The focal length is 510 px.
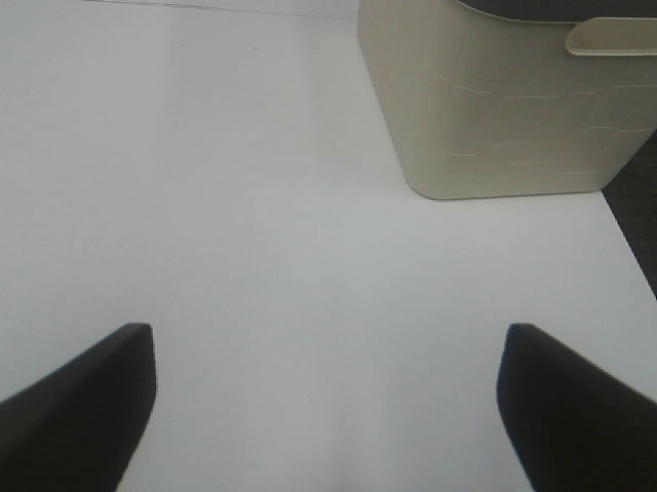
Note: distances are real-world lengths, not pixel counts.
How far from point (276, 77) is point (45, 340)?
0.362 metres

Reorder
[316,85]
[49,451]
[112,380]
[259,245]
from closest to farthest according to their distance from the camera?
1. [49,451]
2. [112,380]
3. [259,245]
4. [316,85]

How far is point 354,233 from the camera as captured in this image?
0.449 m

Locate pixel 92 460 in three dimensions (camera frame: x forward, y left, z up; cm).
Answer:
(9.1, 4.1, -4.1)

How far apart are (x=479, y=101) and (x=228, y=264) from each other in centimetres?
23.3

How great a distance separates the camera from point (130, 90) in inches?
21.64

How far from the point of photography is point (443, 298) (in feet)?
1.356

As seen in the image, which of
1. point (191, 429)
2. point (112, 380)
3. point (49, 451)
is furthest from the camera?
point (191, 429)

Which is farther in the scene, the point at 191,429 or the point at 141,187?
the point at 141,187

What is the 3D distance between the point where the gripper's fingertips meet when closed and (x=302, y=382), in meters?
0.253

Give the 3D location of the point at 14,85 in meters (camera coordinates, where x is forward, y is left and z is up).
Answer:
(0.542, 0.328, 0.149)

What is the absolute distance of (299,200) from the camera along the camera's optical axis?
1.541 feet

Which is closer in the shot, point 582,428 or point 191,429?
point 582,428

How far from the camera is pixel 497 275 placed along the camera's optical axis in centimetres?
43.2

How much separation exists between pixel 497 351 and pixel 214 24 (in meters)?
0.510

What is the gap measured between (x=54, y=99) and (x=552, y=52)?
1.537 feet

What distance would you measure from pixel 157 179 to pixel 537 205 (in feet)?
1.162

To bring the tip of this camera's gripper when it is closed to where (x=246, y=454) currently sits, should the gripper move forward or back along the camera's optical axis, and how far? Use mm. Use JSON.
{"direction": "forward", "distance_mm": 208}

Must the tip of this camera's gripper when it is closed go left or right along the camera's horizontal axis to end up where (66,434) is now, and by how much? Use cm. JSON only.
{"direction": "left", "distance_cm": 4.2}

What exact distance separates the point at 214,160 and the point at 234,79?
5.20 inches

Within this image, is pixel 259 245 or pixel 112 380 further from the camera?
pixel 259 245

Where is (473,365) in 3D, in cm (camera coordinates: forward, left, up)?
(37.8, -10.6, -10.1)

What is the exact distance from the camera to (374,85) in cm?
57.8

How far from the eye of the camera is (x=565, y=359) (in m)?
0.099

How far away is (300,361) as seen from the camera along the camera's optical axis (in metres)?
0.371

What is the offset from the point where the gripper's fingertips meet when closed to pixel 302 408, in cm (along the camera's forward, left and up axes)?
(22.9, 1.8, -9.1)

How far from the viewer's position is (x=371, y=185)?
489mm
